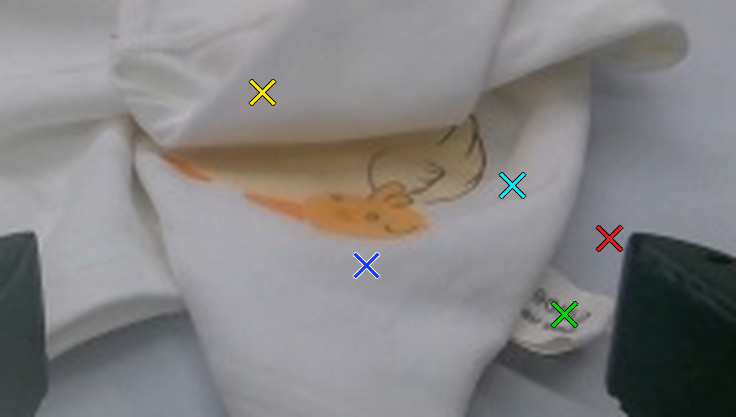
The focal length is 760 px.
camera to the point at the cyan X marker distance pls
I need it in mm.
205 mm.
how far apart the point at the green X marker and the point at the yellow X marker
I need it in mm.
93 mm.
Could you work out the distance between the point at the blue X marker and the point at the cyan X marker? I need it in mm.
48 mm.
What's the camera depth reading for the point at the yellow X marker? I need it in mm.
199 mm.
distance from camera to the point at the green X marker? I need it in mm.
179 mm.
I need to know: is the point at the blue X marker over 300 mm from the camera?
Nope.
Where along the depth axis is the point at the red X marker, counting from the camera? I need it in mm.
198 mm.
